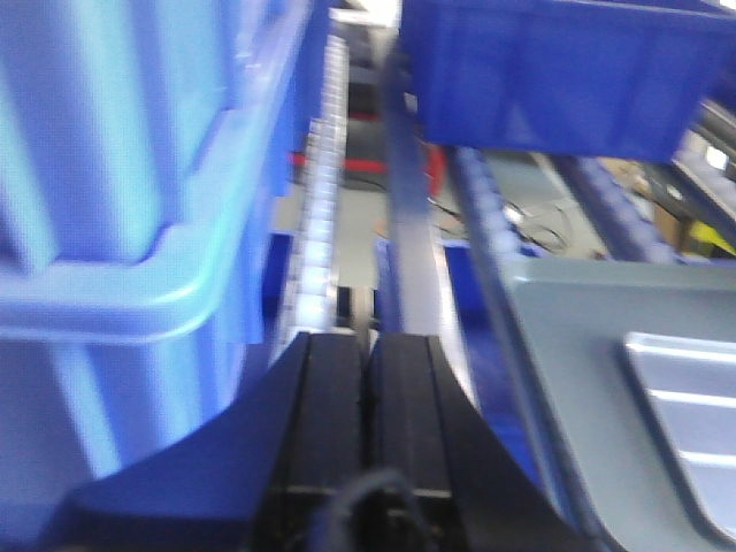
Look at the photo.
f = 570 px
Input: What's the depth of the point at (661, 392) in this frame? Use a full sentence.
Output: As far as I can tell, the point at (661, 392) is 0.356m from the camera.
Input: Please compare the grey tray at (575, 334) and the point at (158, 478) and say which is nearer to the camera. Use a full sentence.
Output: Of the grey tray at (575, 334) and the point at (158, 478), the lower depth value goes to the point at (158, 478).
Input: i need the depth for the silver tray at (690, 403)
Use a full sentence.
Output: In this image, the depth of the silver tray at (690, 403) is roughly 0.350m.
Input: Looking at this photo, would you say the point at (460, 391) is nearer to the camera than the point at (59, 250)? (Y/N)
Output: Y
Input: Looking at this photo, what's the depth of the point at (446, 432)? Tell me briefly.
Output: The point at (446, 432) lies at roughly 0.084m from the camera.
